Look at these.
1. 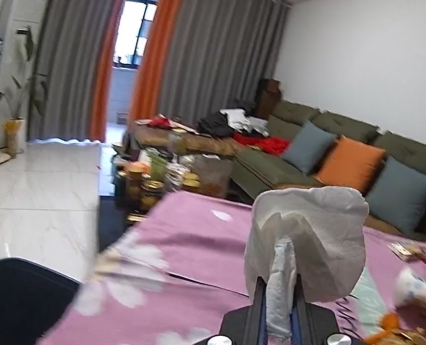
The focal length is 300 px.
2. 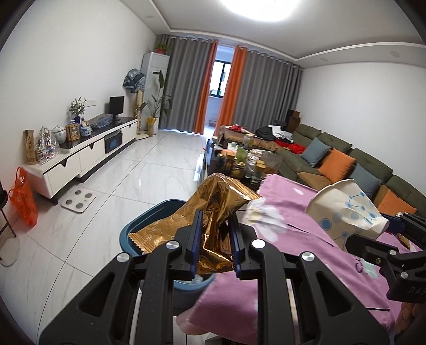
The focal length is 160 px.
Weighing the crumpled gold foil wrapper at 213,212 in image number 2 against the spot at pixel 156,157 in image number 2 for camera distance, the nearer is the crumpled gold foil wrapper at 213,212 in image number 2.
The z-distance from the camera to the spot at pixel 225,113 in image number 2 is 11 ft.
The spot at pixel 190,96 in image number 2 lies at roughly 10 ft from the camera.
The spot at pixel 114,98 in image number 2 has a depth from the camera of 6 ft.
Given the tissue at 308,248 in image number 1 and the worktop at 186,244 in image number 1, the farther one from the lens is the worktop.
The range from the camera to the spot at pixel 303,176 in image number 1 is 7 ft.
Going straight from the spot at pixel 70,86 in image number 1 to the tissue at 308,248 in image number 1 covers 11 ft.
